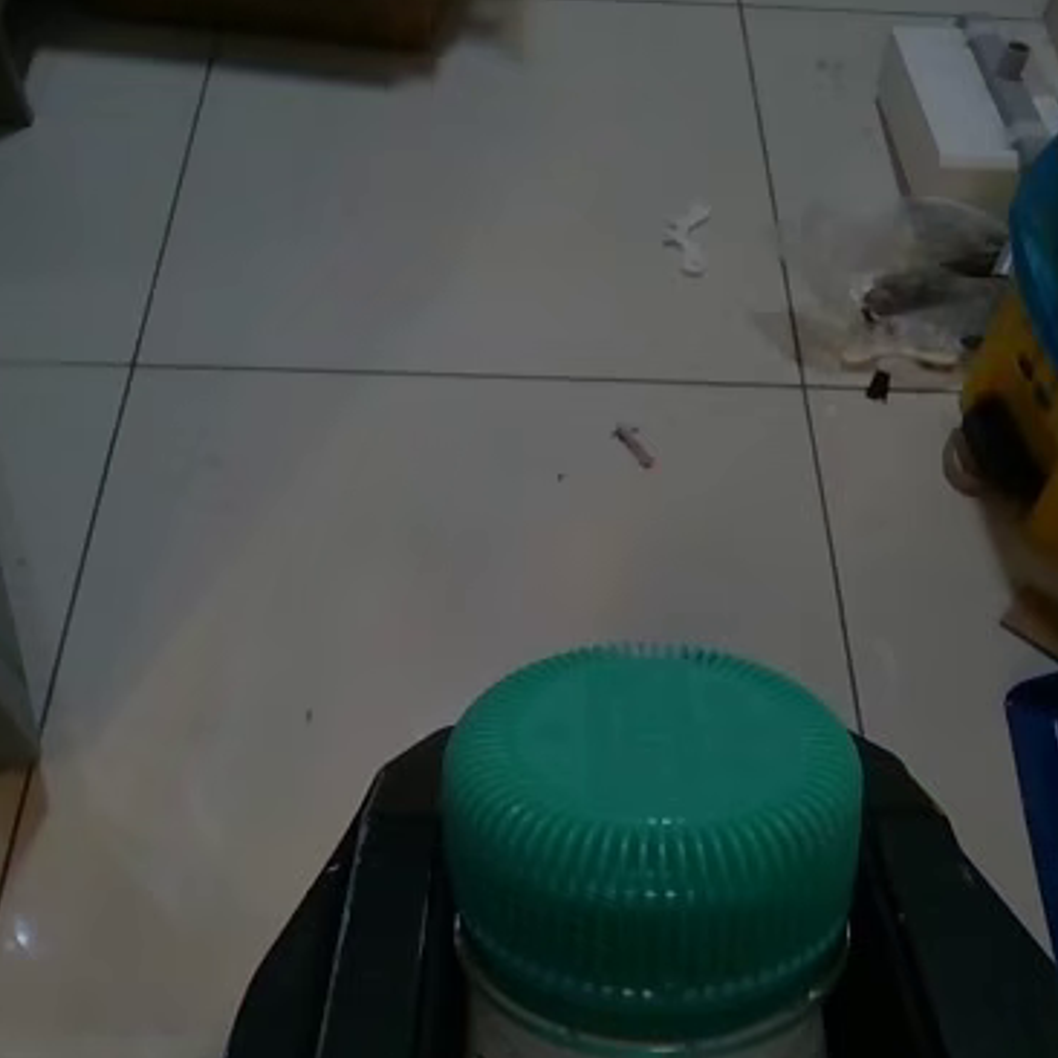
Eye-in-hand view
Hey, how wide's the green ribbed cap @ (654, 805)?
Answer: 25 millimetres
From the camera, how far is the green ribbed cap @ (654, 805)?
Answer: 66 millimetres
